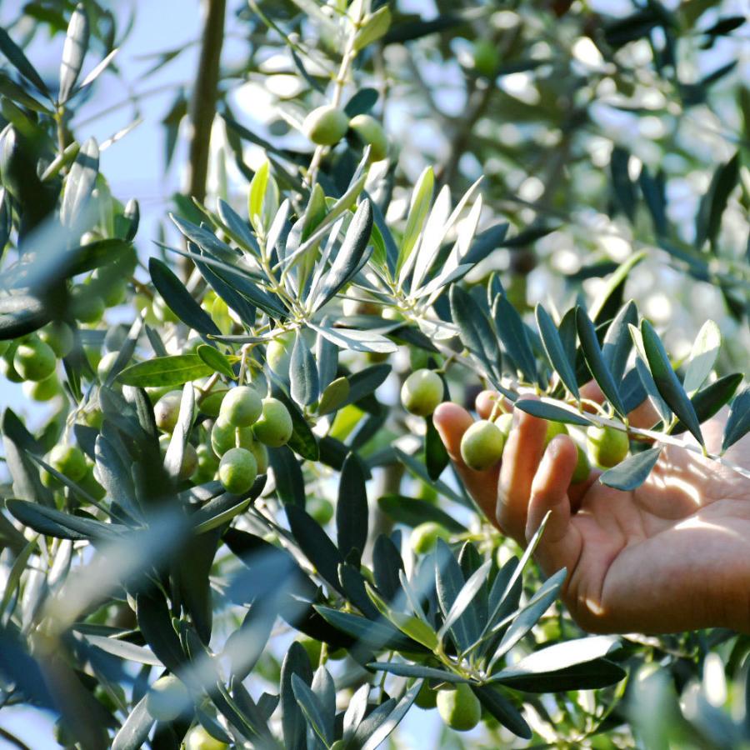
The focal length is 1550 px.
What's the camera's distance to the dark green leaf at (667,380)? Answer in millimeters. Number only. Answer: 582
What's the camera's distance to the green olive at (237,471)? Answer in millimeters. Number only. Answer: 601
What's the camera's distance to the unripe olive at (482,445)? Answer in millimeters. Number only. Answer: 680
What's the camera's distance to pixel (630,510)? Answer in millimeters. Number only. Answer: 759
